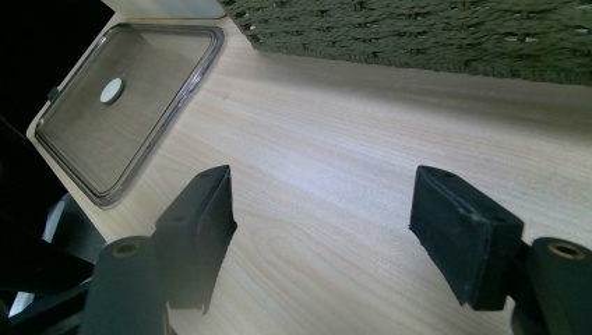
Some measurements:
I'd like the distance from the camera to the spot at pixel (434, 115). ~6.1in.
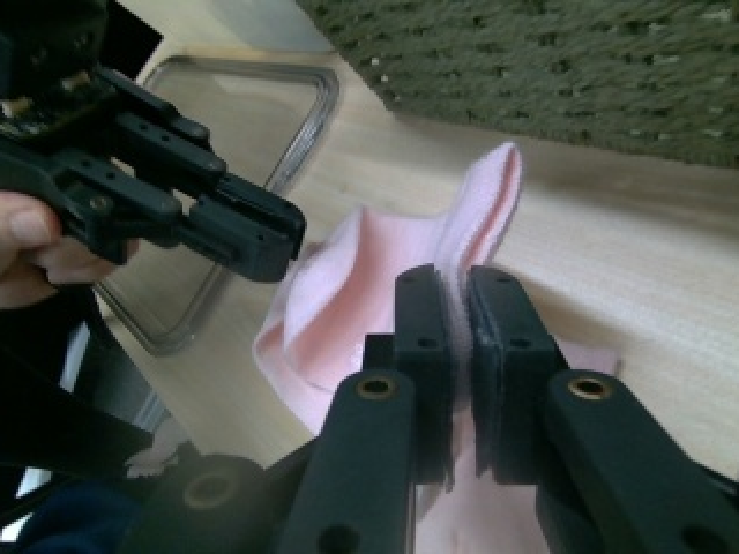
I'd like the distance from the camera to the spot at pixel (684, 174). ~6.3in.
